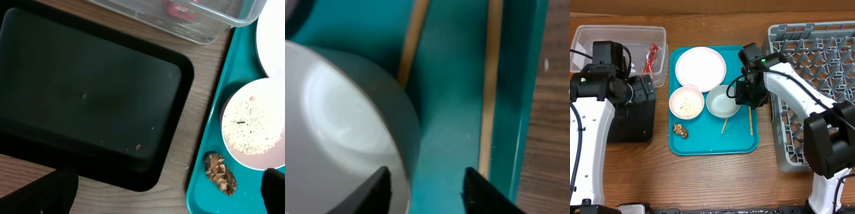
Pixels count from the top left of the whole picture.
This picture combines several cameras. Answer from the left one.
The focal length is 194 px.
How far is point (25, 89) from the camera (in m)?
0.262
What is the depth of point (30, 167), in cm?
27.6
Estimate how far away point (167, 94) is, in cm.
27.8
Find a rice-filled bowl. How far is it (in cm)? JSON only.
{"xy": [265, 124], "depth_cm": 27.4}
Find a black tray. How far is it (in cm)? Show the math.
Location: (81, 102)
Edge pixels: (50, 166), (91, 23)
Apparent size = sqrt((91 - 50)^2 + (166 - 23)^2) = 149 px
Actual size: about 20.2 cm
Distance = focal length * actual size / apparent size = 194 * 20.2 / 149 = 26.3 cm
